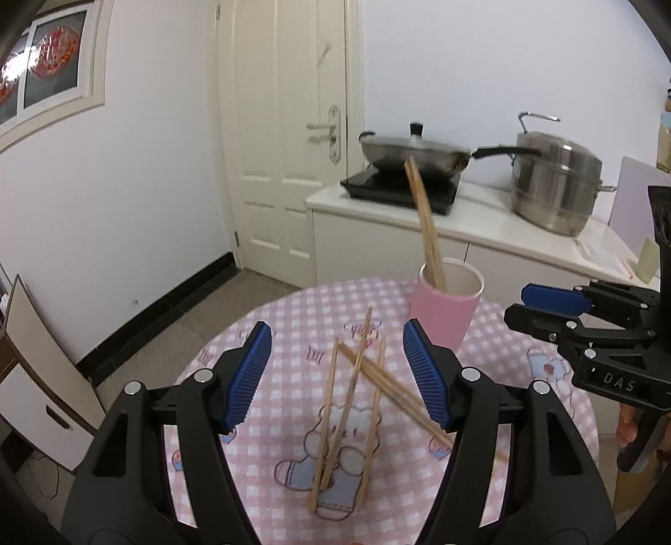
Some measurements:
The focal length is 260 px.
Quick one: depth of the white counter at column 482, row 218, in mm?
548 millimetres
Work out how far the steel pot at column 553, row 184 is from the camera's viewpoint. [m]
0.442 metres
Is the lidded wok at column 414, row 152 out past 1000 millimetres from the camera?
no
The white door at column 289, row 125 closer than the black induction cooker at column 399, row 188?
no
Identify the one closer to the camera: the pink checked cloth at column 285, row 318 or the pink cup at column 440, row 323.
the pink cup
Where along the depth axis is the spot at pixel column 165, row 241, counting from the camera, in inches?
50.4 inches
